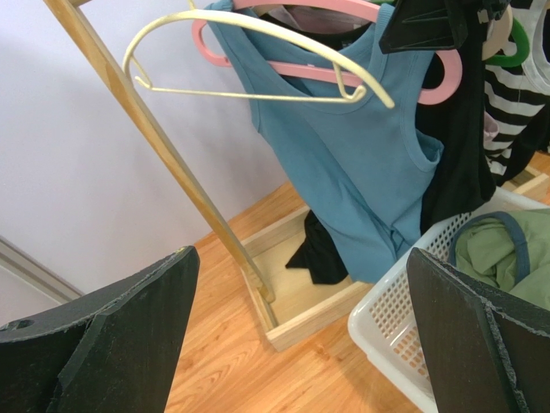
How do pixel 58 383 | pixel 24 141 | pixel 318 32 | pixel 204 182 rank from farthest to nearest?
1. pixel 204 182
2. pixel 24 141
3. pixel 318 32
4. pixel 58 383

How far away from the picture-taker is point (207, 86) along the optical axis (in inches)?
28.70

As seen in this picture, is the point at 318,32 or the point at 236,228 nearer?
the point at 318,32

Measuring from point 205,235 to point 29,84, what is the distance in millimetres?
455

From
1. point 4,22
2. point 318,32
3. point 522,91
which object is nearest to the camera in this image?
point 522,91

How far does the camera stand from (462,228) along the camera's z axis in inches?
22.80

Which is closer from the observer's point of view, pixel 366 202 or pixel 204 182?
pixel 366 202

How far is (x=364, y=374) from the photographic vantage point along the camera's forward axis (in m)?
0.567

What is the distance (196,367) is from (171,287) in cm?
63.2

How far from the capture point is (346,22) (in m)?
0.476

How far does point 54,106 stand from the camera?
2.090ft

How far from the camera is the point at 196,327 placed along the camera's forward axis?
0.743 meters

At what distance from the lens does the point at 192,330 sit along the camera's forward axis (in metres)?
0.740

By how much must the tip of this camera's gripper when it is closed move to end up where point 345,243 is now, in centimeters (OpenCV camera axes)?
(11.9, 4.7, 52.6)

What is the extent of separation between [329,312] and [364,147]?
28.4 cm

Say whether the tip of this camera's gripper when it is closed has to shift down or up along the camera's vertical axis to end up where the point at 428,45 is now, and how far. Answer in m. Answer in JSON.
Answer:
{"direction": "up", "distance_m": 0.152}

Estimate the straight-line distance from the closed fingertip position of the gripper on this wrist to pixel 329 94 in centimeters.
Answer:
40.6

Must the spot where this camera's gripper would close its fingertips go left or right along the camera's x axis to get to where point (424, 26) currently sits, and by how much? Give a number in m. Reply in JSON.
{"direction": "right", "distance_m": 0.108}

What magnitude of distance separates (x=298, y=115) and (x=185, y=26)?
26.6 cm

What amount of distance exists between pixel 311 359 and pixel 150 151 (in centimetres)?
49.1

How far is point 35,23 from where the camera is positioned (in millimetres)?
570

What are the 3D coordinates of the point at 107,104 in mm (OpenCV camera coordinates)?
(-290, -178, 669)

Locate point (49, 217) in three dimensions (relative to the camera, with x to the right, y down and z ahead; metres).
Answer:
(-0.422, 0.021, 0.728)

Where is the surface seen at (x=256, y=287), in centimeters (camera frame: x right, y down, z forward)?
(-3.2, 14.5, 67.4)

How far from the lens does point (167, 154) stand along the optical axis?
47.1cm

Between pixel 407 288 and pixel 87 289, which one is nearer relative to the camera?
pixel 407 288

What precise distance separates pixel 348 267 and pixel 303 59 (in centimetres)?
36.5
